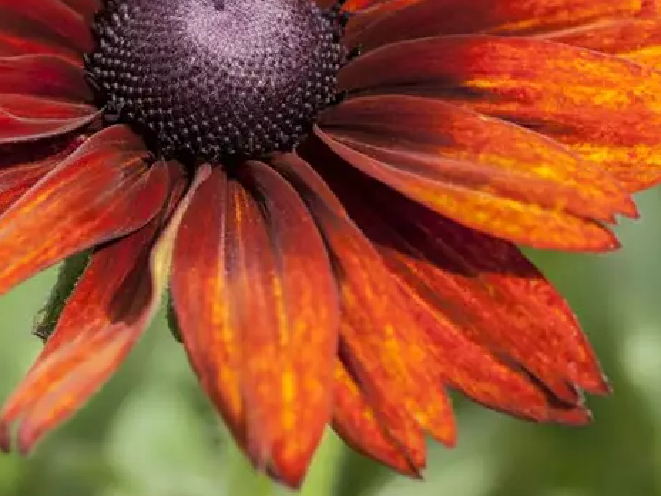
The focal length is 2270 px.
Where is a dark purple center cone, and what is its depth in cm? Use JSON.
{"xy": [217, 63], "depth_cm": 17.1}
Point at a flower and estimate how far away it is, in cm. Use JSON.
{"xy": [232, 101], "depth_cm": 17.0}
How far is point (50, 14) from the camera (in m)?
0.178
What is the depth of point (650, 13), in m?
0.169
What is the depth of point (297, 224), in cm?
15.9
